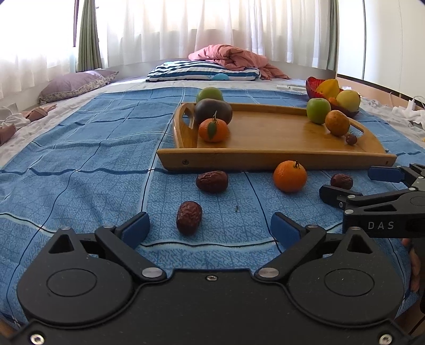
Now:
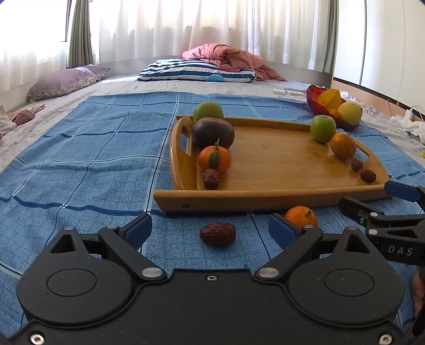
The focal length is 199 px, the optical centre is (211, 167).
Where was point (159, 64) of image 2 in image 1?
[166, 66]
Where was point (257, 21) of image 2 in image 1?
[259, 22]
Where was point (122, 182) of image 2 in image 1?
[130, 152]
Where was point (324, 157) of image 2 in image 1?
[319, 133]
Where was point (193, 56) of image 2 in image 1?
[198, 57]
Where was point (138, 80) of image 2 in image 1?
[146, 81]
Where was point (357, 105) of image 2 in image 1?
[354, 92]
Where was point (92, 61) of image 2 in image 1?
[100, 65]
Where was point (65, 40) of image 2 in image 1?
[74, 46]
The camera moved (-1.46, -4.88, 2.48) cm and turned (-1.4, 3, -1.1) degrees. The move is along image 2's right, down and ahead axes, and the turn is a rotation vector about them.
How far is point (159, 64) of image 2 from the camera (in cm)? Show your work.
In image 1: (166, 66)
Lens distortion: too large to triangulate
Depth ≈ 110.1 cm
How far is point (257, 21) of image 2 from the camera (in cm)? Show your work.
In image 1: (259, 22)
Lens distortion: too large to triangulate
Depth ≈ 129.9 cm
